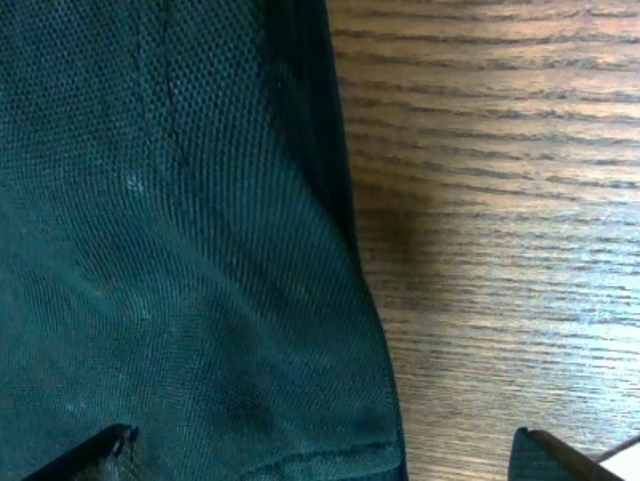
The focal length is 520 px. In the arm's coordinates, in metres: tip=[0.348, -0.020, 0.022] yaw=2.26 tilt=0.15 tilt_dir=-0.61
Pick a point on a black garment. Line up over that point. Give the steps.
Black garment: at (93, 264)
Going straight down, the gripper lands at: (343, 368)
Gap right in the image ≈ -0.053 m
Gap up in the image ≈ 0.023 m
Image right, in the arm's axes = (cos(yaw), sin(yaw)) = (cos(2.26), sin(2.26)) = (-0.636, 0.772)
Image up, in the arm's axes = (-sin(yaw), cos(yaw)) = (-0.772, -0.636)
Move = gap right · image right + gap up · image up = -0.053 · (-0.636, 0.772) + 0.023 · (-0.772, -0.636) = (0.016, -0.056) m
Goal = tip + move = (0.348, -0.020) + (0.016, -0.056) = (0.364, -0.076) m
Distance to move = √(0.016² + (-0.056)²) = 0.058 m
Already lined up (within 0.02 m)? 0.058 ≥ 0.02, so no
